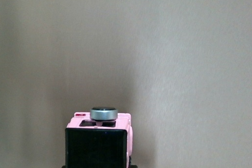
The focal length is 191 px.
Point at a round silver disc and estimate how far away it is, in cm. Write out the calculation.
Position in the image: (102, 113)
Edges: (90, 114), (117, 114)
Size in pixels = 117 - 90 = 27 px
Actual size ≈ 1.9 cm
Distance = focal length × actual size / size in pixels = 191 × 1.9 / 27 = 13.4 cm
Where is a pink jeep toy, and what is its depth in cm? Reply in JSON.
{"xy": [98, 159], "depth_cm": 12.0}
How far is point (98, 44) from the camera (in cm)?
16.9
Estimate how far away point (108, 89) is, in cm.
17.1
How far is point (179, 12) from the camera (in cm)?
16.2
